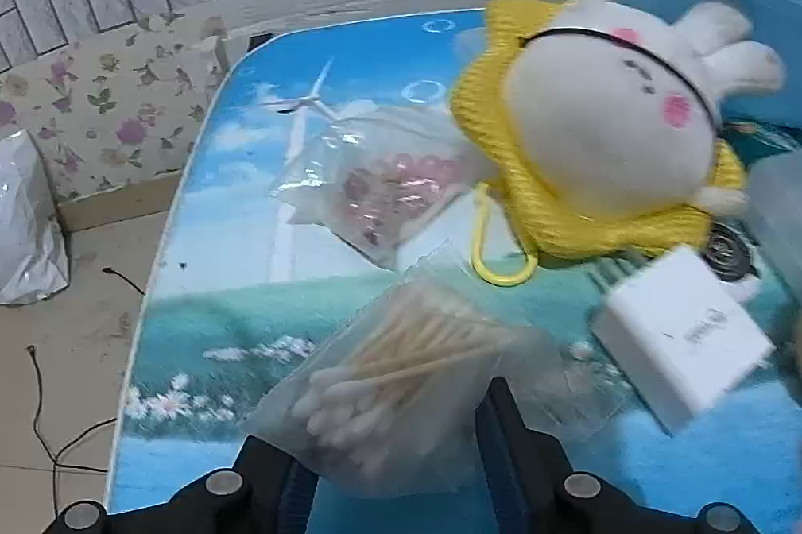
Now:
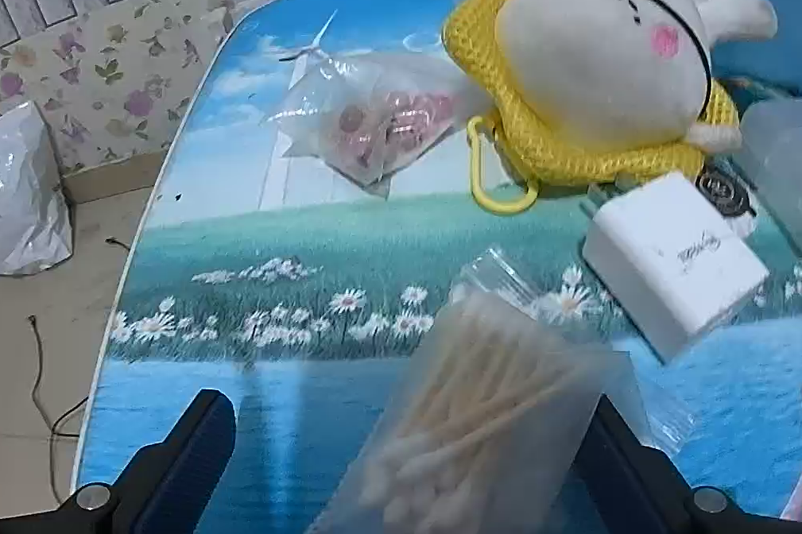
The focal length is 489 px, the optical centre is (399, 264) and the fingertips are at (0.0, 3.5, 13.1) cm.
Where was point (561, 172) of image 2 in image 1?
[568, 242]
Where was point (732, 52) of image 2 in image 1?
[738, 101]
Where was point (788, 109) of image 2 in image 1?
[793, 163]
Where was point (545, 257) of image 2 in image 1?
[552, 331]
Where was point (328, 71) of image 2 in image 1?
[332, 140]
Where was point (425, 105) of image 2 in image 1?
[431, 169]
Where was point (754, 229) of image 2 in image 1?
[757, 289]
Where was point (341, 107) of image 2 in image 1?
[346, 174]
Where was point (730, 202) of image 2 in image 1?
[735, 265]
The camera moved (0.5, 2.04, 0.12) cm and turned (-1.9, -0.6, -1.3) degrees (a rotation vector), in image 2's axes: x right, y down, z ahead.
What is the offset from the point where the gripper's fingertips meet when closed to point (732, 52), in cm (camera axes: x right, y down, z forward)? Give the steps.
Same point in image 1: (738, 101)
Lens distortion: too large to triangulate
Depth by eye ≈ 18.7 cm
Right of the camera ≈ 16.8 cm
Down from the camera ≈ -10.7 cm
Offset = (right, down, depth) − fingertips = (16.8, -10.7, 18.7) − (0.0, 3.5, 13.1) = (16.8, -14.2, 5.6) cm
If I closed now, would that point be between the fingertips? no
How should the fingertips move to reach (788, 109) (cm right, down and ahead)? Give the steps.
Same point in image 1: (793, 163)
Lens distortion: too large to triangulate
Depth by eye ≈ 14.2 cm
Right of the camera ≈ 15.5 cm
Down from the camera ≈ -6.2 cm
Offset = (right, down, depth) − fingertips = (15.5, -6.2, 14.2) − (0.0, 3.5, 13.1) = (15.5, -9.7, 1.1) cm
If I closed now, would that point be between the fingertips? no
